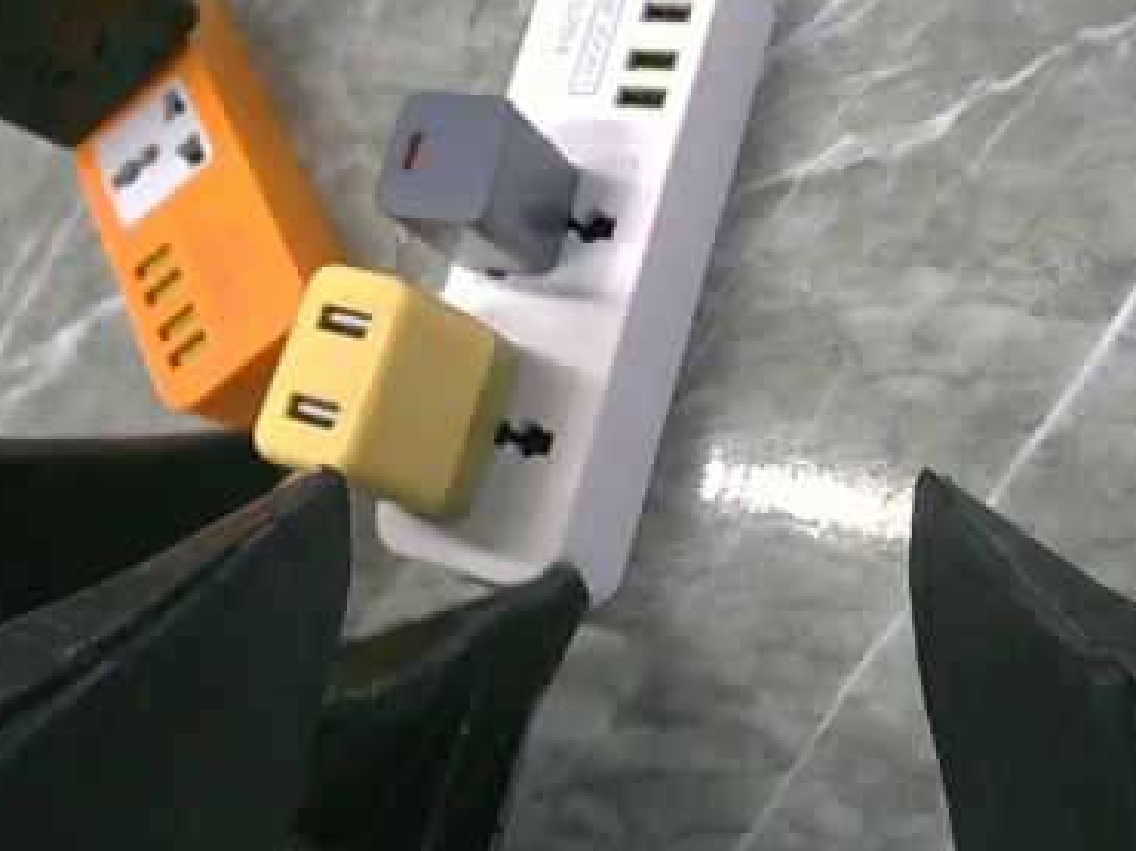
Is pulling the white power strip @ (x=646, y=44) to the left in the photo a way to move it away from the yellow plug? no
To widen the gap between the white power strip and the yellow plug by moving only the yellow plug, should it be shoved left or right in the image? left
